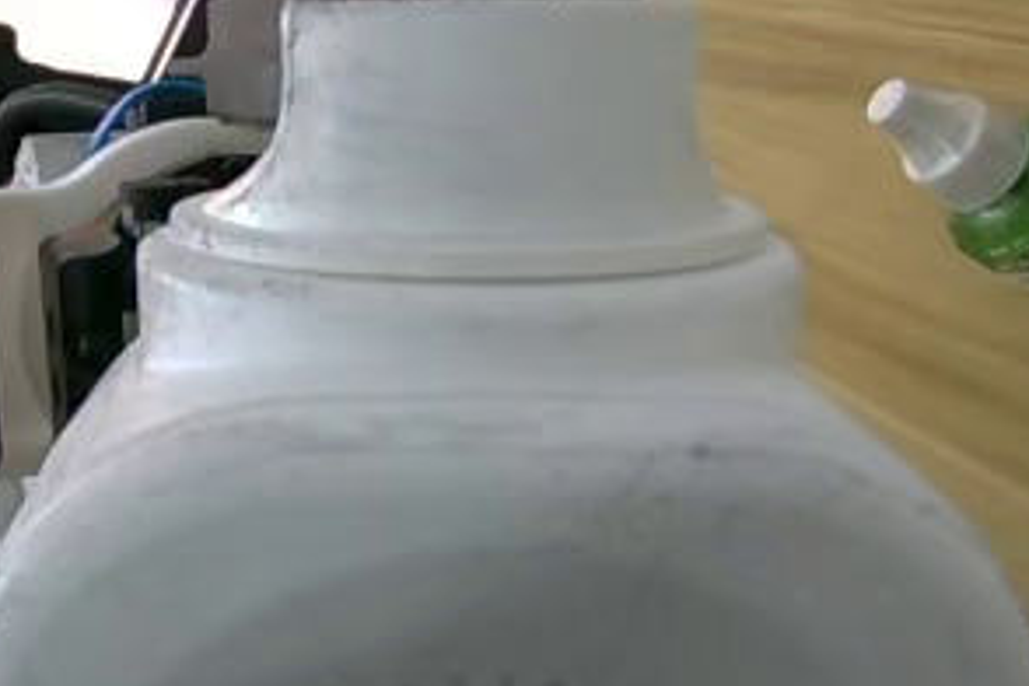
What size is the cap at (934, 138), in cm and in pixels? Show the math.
Actual size ≈ 4.5 cm
Endpoints: (870, 109), (1020, 177)
Size in pixels = √((1020 - 870)² + (177 - 109)²) = 165 px
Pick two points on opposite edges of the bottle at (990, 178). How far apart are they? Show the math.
Actual size ≈ 3.7 cm
Endpoints: (954, 240), (1026, 120)
Size in pixels = √((1026 - 954)² + (240 - 120)²) = 140 px
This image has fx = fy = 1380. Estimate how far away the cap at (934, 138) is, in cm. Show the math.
Distance from the camera = focal length · actual size / size in pixels = 1380 · 4.5 / 165 = 37.6 cm
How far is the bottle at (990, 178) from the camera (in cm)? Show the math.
Distance from the camera = focal length · actual size / size in pixels = 1380 · 3.7 / 140 = 36.5 cm
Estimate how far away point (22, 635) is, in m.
0.064
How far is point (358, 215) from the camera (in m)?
0.066
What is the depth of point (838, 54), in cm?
54.1
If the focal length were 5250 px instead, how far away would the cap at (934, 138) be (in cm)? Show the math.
Distance from the camera = focal length · actual size / size in pixels = 5250 · 4.5 / 165 = 143.2 cm
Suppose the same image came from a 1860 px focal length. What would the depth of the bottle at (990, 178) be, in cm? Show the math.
Distance from the camera = focal length · actual size / size in pixels = 1860 · 3.7 / 140 = 49.2 cm
